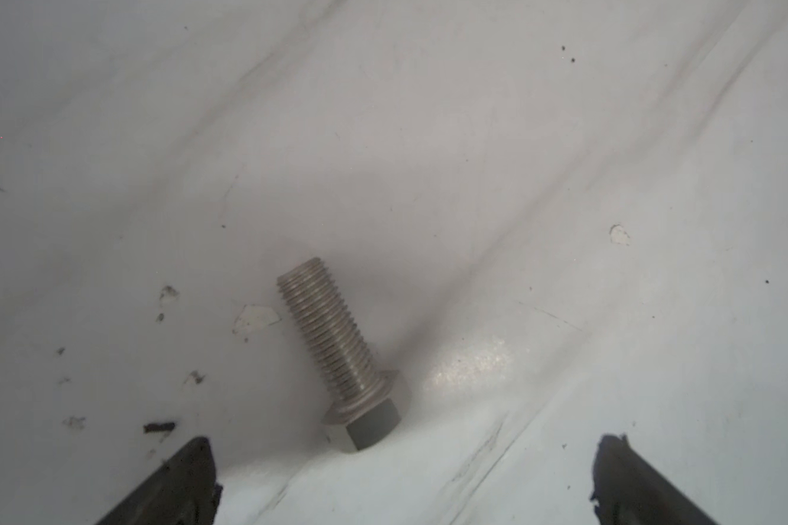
What is the fingertip distance to the loose silver screw at (330, 343)?
=> 3.4 centimetres
